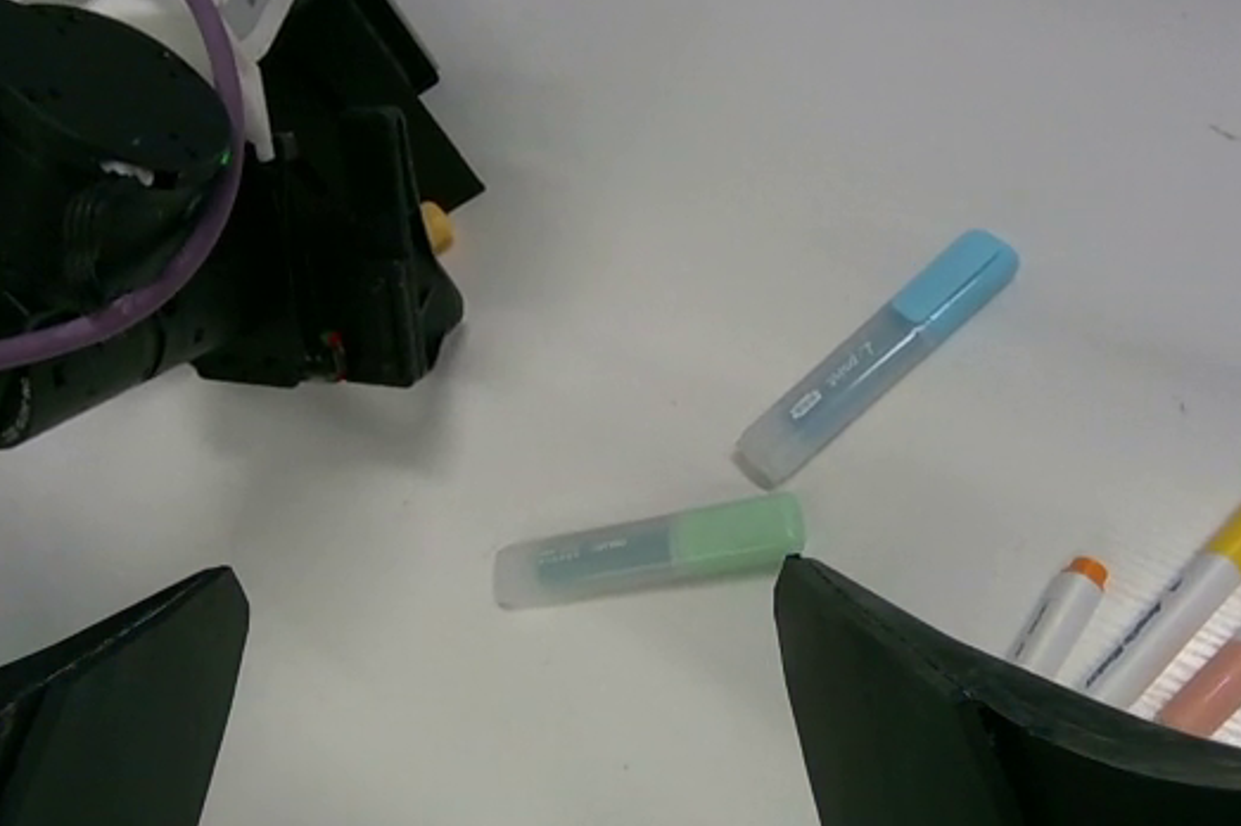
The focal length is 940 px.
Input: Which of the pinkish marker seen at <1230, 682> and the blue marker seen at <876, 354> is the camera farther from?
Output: The blue marker
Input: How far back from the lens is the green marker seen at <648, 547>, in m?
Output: About 0.335 m
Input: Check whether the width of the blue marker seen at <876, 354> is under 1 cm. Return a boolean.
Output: False
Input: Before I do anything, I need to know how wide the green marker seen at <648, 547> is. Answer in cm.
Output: About 2.5 cm
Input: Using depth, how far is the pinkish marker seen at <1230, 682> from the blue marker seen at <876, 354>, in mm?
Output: About 141 mm
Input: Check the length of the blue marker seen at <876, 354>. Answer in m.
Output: About 0.118 m
